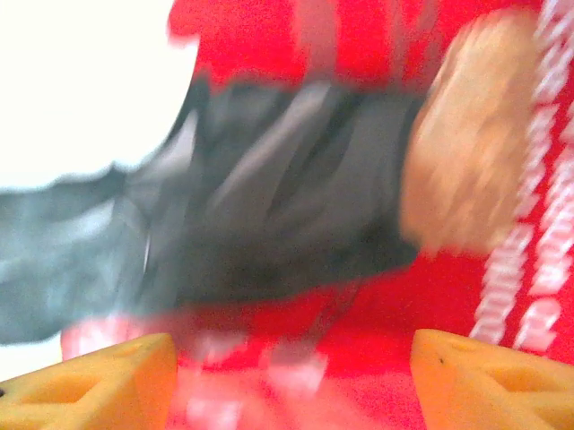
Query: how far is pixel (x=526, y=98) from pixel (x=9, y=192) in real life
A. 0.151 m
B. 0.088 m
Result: A.
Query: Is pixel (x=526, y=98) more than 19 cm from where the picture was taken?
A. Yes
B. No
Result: B.
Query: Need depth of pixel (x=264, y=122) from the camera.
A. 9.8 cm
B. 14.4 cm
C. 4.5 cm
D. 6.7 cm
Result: A.
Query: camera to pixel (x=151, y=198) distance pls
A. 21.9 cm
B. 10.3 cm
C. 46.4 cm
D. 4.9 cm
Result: B.
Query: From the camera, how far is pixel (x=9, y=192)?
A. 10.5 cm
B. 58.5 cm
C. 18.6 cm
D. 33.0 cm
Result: A.
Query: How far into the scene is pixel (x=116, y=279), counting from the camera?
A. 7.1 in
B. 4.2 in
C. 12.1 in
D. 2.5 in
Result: B.
